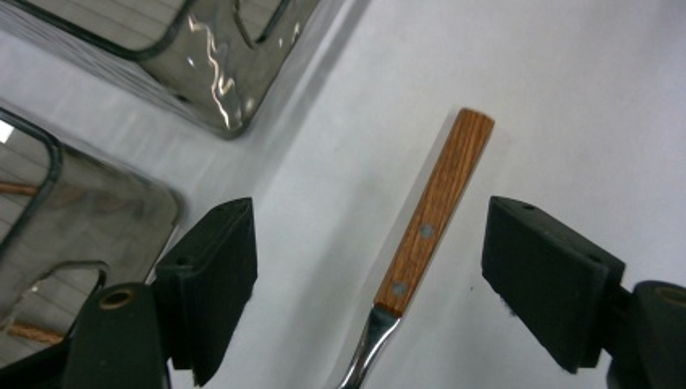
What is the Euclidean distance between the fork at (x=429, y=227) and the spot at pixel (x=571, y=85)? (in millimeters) approx 102 mm
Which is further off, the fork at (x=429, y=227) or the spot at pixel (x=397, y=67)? The spot at pixel (x=397, y=67) is more distant.
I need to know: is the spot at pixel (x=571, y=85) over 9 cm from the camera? yes
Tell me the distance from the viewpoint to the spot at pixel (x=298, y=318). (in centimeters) Roughly 15.6 cm.
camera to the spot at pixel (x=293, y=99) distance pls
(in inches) Its depth is about 6.9 in.
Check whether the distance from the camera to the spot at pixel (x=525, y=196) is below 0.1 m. no
